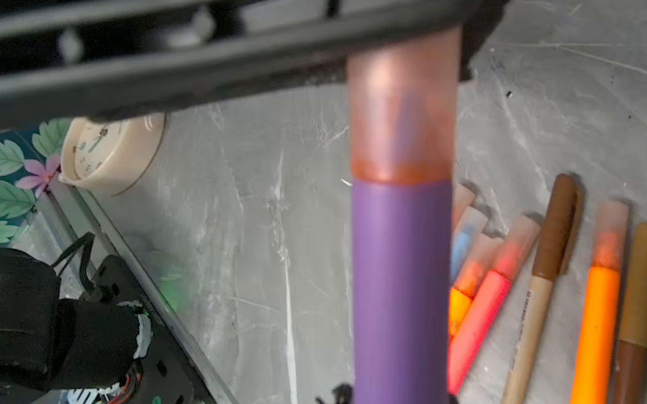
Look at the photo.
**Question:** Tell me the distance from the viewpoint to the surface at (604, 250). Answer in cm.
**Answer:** ~20.0 centimetres.

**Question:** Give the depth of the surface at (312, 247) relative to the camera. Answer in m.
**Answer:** ~0.321 metres.

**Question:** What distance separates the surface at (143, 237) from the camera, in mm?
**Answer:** ~448 millimetres.

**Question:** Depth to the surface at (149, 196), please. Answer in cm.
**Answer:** ~46.4 centimetres.

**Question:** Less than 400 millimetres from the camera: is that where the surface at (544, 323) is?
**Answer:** Yes.

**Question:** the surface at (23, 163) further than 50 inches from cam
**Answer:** No.

